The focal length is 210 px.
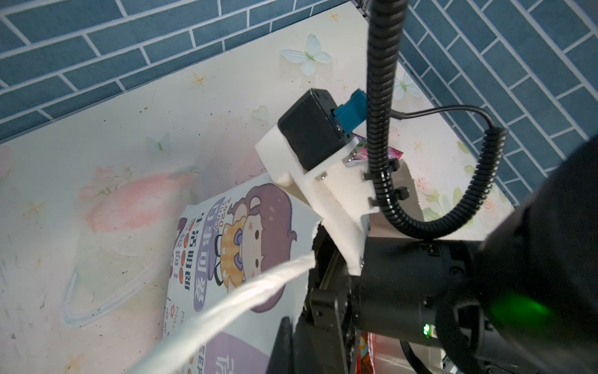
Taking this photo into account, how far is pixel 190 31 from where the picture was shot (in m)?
0.393

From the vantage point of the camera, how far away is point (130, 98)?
386 millimetres

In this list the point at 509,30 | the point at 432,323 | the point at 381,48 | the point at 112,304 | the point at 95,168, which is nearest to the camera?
the point at 381,48

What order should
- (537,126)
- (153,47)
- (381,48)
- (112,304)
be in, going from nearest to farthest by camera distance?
(381,48), (112,304), (153,47), (537,126)

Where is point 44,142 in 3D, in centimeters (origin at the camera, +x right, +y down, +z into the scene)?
(-40.4, -9.8, 34.4)

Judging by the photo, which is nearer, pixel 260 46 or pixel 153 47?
pixel 153 47

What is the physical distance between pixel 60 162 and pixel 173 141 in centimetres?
17.1

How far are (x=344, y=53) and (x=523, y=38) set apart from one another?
336 millimetres

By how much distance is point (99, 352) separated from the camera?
0.968 feet

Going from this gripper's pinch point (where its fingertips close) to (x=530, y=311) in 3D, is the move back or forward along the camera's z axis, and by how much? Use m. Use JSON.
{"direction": "back", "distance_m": 0.027}

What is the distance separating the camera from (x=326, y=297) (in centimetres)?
9.9

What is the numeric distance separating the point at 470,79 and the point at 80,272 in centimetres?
85.4

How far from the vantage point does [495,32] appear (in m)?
0.427

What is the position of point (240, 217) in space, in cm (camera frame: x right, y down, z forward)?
(-3.7, 0.9, 15.4)

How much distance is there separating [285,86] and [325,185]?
40.3cm

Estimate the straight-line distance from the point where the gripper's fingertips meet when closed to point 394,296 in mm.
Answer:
59

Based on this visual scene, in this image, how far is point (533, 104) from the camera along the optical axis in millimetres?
435

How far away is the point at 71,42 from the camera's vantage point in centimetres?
30.6

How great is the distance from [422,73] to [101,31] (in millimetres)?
707

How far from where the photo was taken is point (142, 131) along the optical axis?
37.6 cm

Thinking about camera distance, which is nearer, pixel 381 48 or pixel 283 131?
pixel 381 48

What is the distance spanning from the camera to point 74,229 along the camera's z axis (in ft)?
1.062

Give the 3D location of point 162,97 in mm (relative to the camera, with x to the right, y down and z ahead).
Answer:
(-244, -190, 398)

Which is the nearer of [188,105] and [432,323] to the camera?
[432,323]

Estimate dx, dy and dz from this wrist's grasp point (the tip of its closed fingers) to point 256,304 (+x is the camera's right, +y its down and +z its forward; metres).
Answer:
(-0.016, -0.006, 0.006)

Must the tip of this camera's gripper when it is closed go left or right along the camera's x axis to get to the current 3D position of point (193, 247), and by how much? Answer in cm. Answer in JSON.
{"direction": "left", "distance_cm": 9.8}

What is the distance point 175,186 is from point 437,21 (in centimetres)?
67.8
